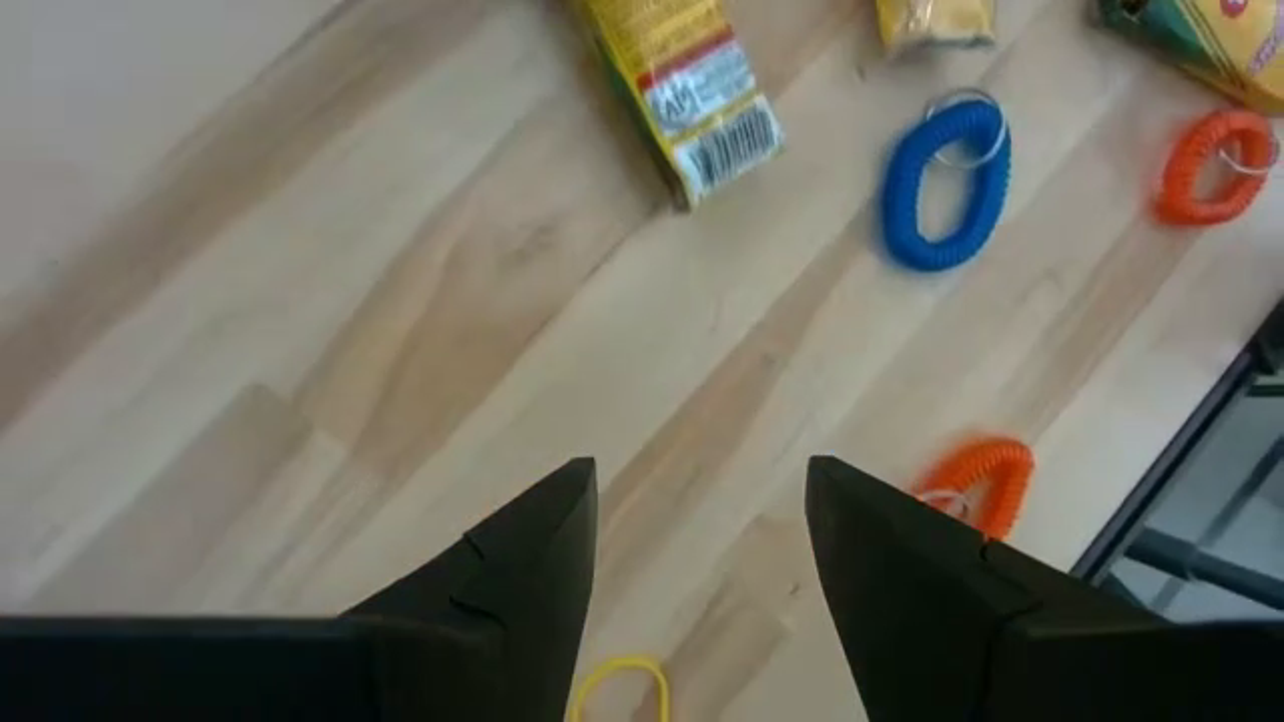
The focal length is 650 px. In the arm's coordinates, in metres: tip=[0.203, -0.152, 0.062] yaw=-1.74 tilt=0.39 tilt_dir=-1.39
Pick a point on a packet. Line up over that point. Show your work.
Packet: pixel (671, 49)
Going straight down, the gripper lands at: (584, 379)
Gap right in the image ≈ 0.017 m
Gap up in the image ≈ 0.082 m
Image right, in the arm's axes = (cos(yaw), sin(yaw)) = (cos(-1.74), sin(-1.74)) = (-0.168, -0.986)
Image up, in the arm's axes = (-sin(yaw), cos(yaw)) = (0.986, -0.168)
Move = gap right * image right + gap up * image up = 0.017 * (-0.168, -0.986) + 0.082 * (0.986, -0.168) = (0.078, -0.031) m
New position = tip + move = (0.203, -0.152) + (0.078, -0.031) = (0.281, -0.183) m
Distance to move = sqrt(0.078^2 + (-0.031)^2) = 0.084 m
Lined up before moving (within 0.02 m)? 0.084 >= 0.02, so no
